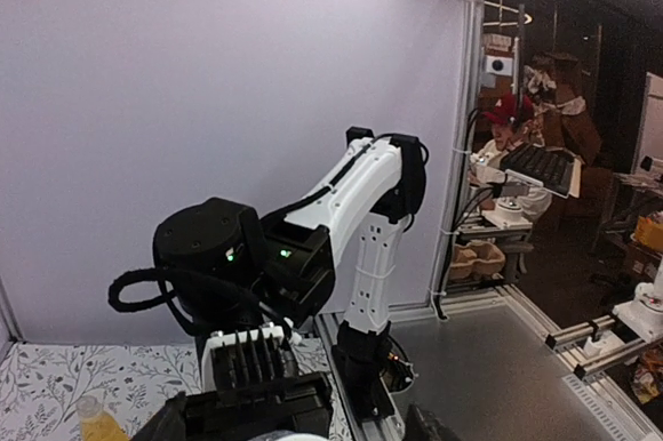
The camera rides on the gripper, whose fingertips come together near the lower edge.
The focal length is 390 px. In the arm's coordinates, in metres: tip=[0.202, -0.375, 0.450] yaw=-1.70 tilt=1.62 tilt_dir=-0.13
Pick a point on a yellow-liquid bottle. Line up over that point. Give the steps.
Yellow-liquid bottle: pixel (103, 435)
Spot straight below the gripper: (294, 431)
Error right in the image ≈ -0.212 m
Error up in the image ≈ 0.176 m
Image right, in the arm's axes = (cos(yaw), sin(yaw)) = (cos(-1.70), sin(-1.70)) = (-0.129, -0.992)
Image up, in the arm's axes = (-sin(yaw), cos(yaw)) = (0.992, -0.129)
Move = error right × image right + error up × image up = -0.212 × (-0.129, -0.992) + 0.176 × (0.992, -0.129) = (0.202, 0.188) m
New position = tip + move = (0.202, -0.375) + (0.202, 0.188) = (0.404, -0.187) m
Length of the move = √(0.202² + 0.188²) = 0.276 m
Lined up before moving (within 0.02 m)? 0.276 ≥ 0.02, so no
